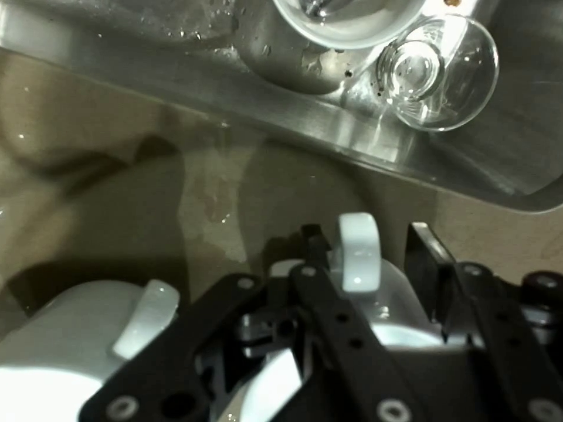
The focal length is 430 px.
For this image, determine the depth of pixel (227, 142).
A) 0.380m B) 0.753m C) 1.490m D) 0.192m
D
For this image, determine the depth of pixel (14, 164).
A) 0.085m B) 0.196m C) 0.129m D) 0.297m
B
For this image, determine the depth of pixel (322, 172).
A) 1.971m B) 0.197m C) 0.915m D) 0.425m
B
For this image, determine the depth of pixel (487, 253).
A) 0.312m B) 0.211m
B
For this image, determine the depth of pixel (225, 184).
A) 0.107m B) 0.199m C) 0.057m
B
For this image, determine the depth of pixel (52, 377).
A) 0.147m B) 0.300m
A
